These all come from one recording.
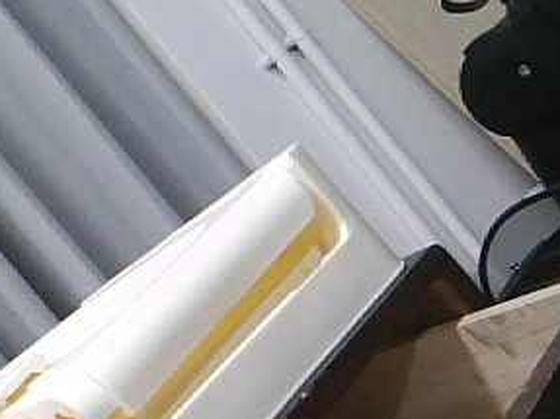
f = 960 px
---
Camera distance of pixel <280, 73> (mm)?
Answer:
1165
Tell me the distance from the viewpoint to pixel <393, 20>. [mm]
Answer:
1286
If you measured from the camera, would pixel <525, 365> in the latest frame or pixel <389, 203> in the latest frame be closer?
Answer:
pixel <525, 365> in the latest frame
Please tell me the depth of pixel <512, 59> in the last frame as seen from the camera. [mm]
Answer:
487
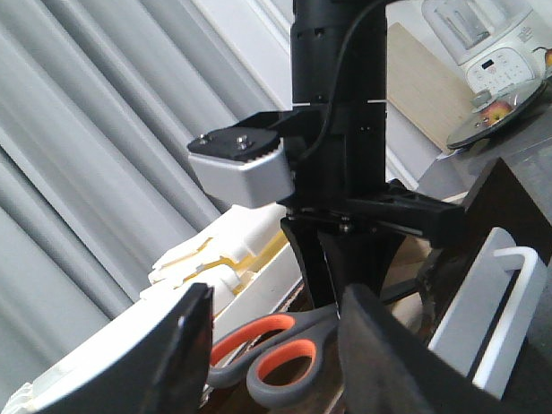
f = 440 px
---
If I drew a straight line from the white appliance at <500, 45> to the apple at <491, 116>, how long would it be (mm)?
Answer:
250
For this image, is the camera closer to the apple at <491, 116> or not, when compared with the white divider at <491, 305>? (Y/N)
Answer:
N
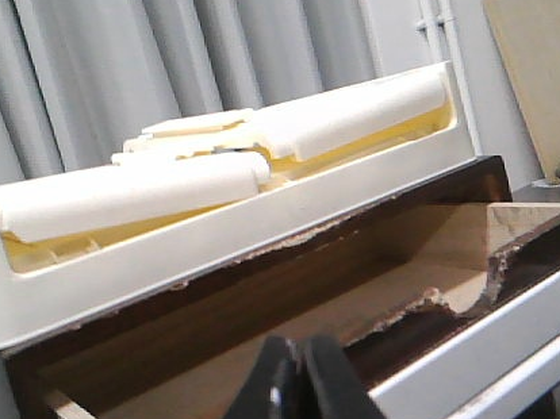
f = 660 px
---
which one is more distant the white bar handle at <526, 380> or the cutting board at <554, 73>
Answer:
cutting board
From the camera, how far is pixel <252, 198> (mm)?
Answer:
362
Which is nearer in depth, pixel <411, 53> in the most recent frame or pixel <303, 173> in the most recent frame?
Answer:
pixel <303, 173> in the most recent frame
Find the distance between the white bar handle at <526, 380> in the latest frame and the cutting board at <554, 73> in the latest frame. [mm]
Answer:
1199
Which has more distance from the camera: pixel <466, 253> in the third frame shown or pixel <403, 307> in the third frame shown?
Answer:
pixel <466, 253> in the third frame shown
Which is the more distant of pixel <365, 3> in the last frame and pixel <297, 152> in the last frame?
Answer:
pixel <365, 3> in the last frame
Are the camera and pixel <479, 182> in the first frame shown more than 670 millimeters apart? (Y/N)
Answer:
Y
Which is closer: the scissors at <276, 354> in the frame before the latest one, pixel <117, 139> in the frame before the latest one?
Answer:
scissors at <276, 354> in the frame before the latest one
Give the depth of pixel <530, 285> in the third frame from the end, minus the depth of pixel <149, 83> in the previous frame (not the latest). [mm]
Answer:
-422
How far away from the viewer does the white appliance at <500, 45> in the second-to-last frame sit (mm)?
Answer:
1133
